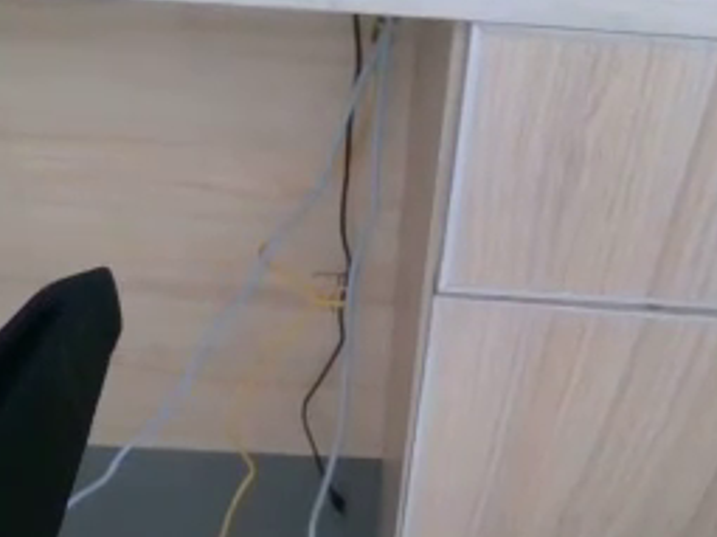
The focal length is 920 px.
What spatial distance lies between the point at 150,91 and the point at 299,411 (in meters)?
0.49

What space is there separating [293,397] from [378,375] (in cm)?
12.4

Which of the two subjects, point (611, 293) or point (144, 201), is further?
point (144, 201)

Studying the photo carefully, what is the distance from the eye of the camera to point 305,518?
49.22 inches

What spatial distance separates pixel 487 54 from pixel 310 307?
2.657ft

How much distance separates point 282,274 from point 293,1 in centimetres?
78.0

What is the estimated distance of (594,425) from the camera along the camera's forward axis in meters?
0.47

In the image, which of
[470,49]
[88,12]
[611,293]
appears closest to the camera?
[470,49]

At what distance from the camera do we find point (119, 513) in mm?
1262

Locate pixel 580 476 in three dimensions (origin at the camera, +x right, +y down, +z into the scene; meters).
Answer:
(0.121, 0.112, 0.501)

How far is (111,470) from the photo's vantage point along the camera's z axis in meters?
1.30

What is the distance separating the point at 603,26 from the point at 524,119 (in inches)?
1.71

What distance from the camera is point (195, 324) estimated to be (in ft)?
3.80

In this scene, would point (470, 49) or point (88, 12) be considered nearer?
point (470, 49)

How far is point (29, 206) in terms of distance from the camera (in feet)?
3.45

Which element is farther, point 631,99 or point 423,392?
point 423,392

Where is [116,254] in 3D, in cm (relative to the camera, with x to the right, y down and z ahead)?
(-26.7, -1.4, 109.2)

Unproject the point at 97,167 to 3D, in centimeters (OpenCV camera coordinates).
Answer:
(-26.6, -10.2, 101.1)

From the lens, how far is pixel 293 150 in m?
0.98

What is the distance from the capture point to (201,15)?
88.7cm

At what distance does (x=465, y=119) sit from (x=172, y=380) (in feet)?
3.12

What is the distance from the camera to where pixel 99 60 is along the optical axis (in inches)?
36.38

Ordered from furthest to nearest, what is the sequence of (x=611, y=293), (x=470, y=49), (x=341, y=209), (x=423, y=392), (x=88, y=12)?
1. (x=341, y=209)
2. (x=88, y=12)
3. (x=423, y=392)
4. (x=611, y=293)
5. (x=470, y=49)
